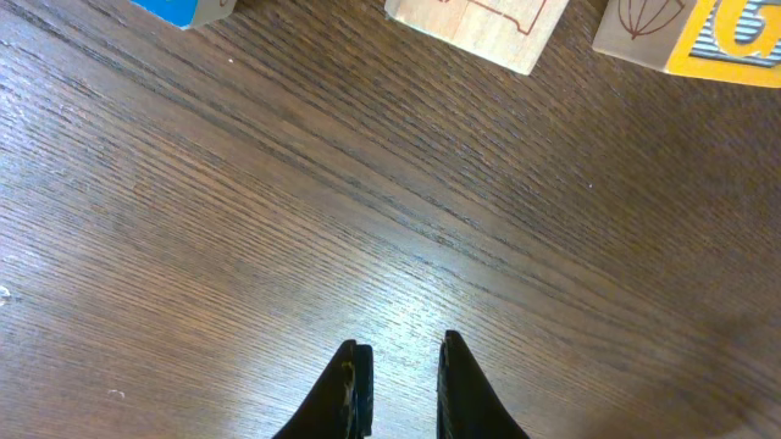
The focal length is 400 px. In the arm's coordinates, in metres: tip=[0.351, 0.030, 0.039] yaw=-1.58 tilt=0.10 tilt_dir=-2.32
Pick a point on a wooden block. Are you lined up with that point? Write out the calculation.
Wooden block: pixel (500, 29)
Spot straight below the gripper: (378, 246)
Gap right in the image ≈ 0.023 m
Gap up in the image ≈ 0.070 m
Image right, in the arm's axes = (cos(yaw), sin(yaw)) = (cos(-1.58), sin(-1.58)) = (-0.009, -1.000)
Image up, in the arm's axes = (-sin(yaw), cos(yaw)) = (1.000, -0.009)
Move = gap right × image right + gap up × image up = 0.023 × (-0.009, -1.000) + 0.070 × (1.000, -0.009) = (0.070, -0.024) m
New position = tip + move = (0.351, 0.030) + (0.070, -0.024) = (0.421, 0.006) m
Distance to move = √(0.070² + (-0.024)²) = 0.074 m
Lined up (within 0.02 m)? 0.074 ≥ 0.02, so no
